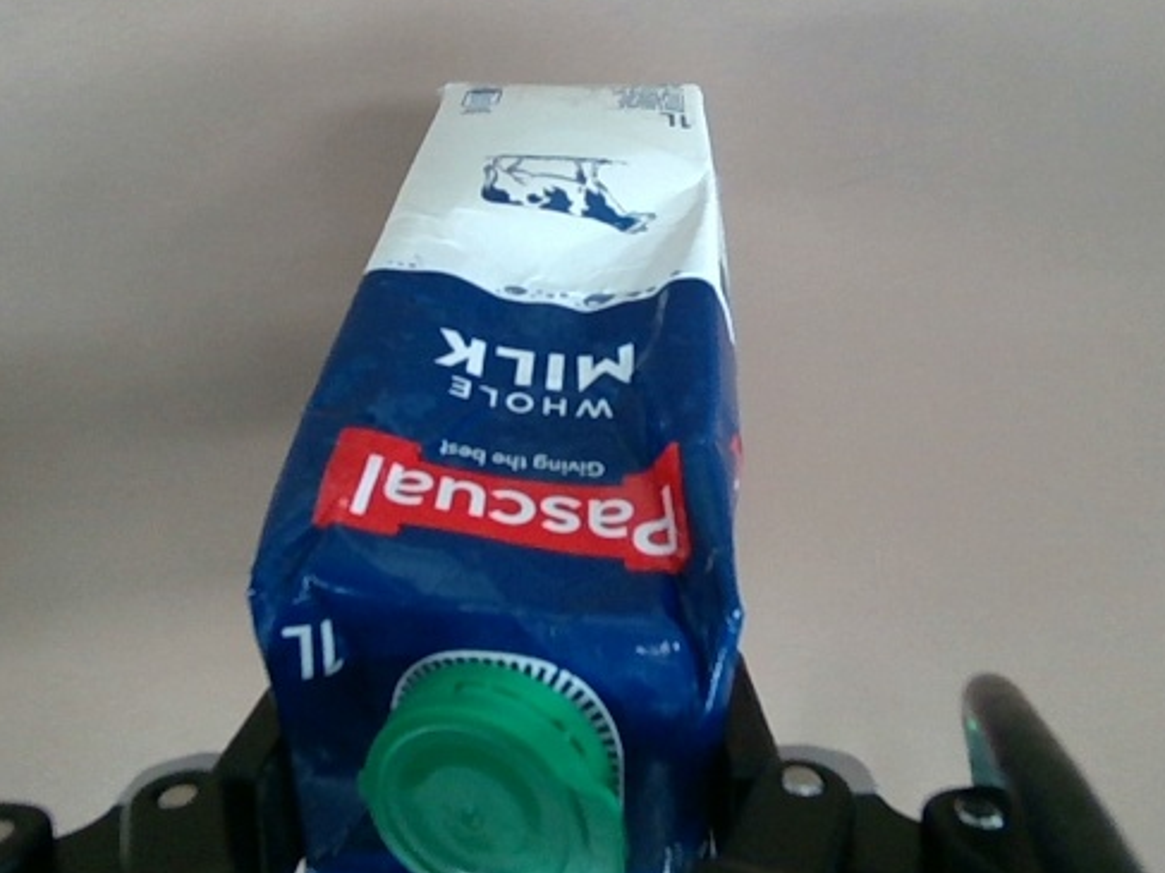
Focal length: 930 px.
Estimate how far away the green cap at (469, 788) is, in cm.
11.7
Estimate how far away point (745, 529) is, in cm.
51.0
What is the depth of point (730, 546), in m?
0.124
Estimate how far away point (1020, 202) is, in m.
0.439
